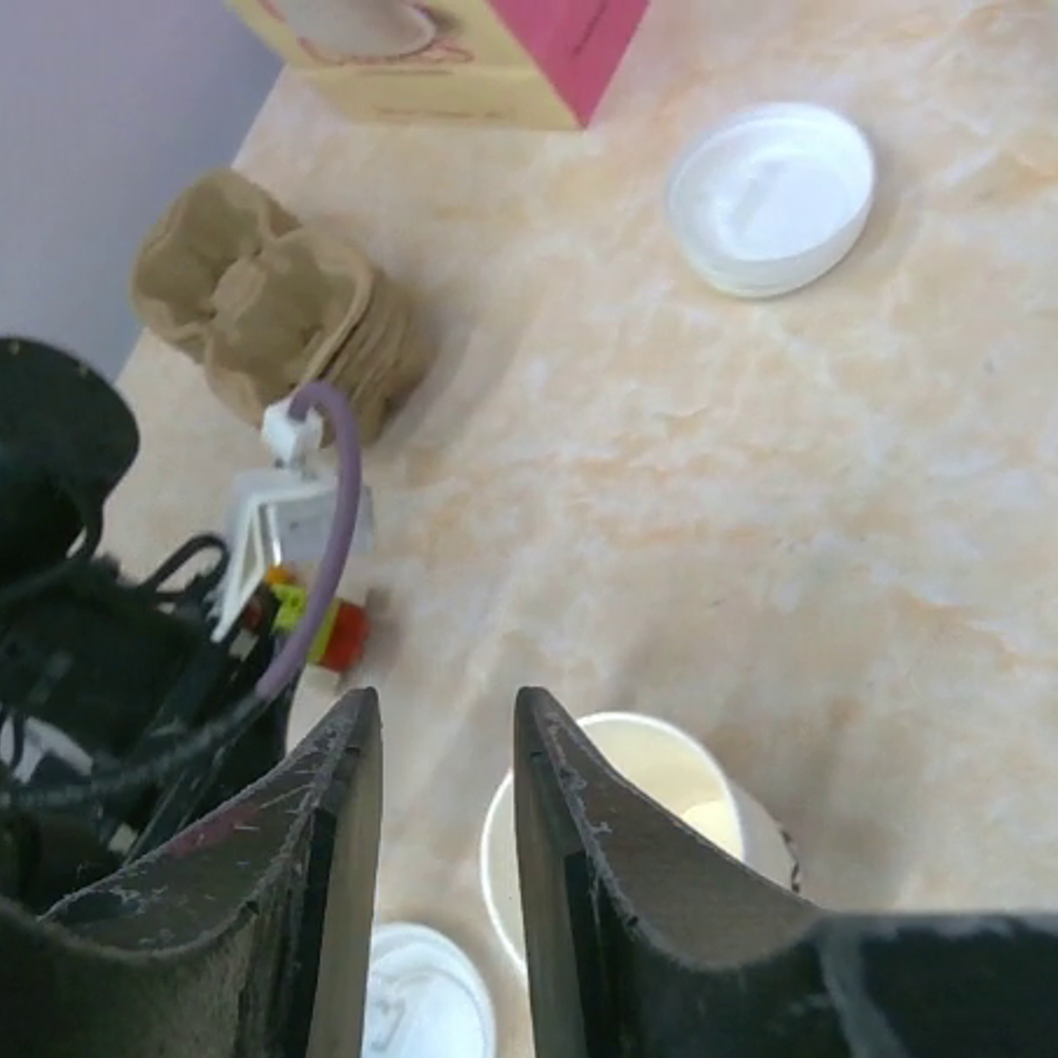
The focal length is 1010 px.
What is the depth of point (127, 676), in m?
0.347
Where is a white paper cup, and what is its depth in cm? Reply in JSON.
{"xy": [662, 760], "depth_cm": 33.0}
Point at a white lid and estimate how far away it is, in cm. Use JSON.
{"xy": [774, 176], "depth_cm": 45.8}
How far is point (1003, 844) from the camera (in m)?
0.348
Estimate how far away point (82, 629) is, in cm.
33.8
